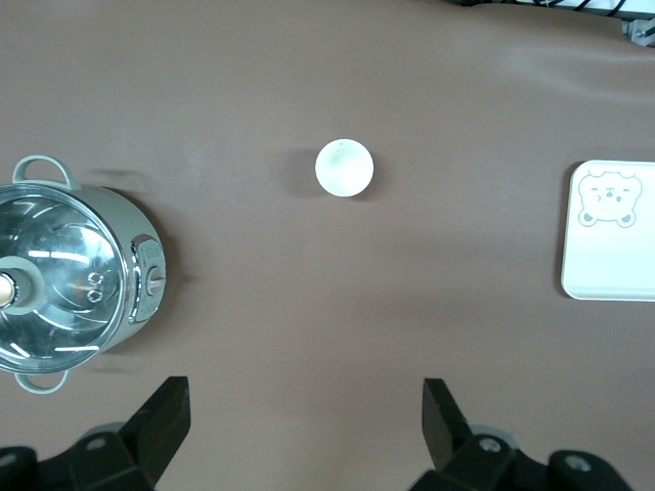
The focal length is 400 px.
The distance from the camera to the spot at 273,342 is 0.643 metres.
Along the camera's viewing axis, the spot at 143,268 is 0.524 metres out.
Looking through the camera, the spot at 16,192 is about 0.482 metres away.
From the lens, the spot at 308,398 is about 0.654 metres away.
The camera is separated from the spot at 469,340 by 0.648 metres.
